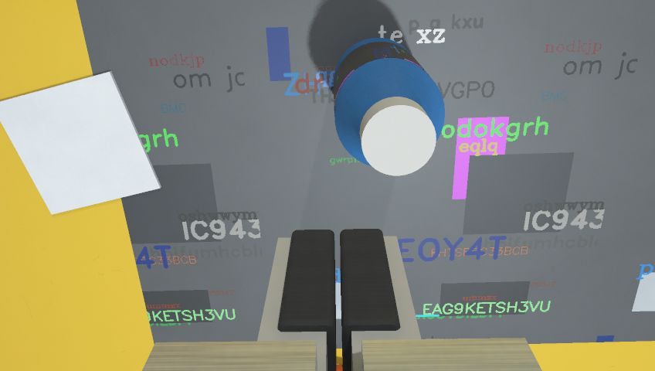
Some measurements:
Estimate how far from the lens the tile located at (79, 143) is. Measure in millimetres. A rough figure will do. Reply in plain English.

The range from the camera to the tile located at (79, 143) is 313 mm.

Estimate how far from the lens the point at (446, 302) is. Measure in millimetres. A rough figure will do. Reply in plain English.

The range from the camera to the point at (446, 302) is 365 mm.

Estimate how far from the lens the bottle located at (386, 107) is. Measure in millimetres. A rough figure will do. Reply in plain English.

The range from the camera to the bottle located at (386, 107) is 196 mm.

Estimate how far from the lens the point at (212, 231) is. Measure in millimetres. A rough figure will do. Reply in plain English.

The range from the camera to the point at (212, 231) is 341 mm.

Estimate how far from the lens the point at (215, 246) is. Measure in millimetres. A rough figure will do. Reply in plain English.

The range from the camera to the point at (215, 246) is 346 mm.

